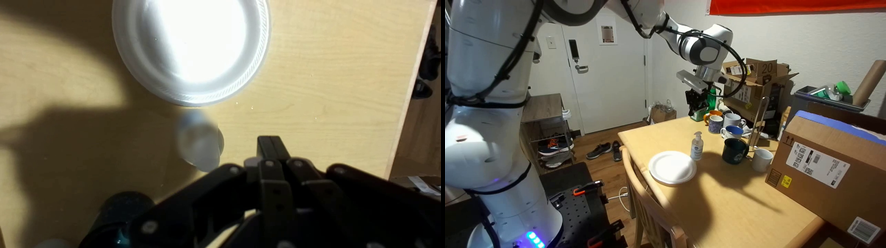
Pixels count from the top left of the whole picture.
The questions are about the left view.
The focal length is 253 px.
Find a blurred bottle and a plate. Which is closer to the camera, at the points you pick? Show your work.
Blurred bottle: at (198, 141), depth ≈ 29.6 cm
Plate: at (193, 52), depth ≈ 37.5 cm
Compare the depths: 29.6 < 37.5
Closer: blurred bottle
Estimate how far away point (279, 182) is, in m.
0.10
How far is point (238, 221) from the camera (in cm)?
12.1
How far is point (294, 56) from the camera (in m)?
0.42
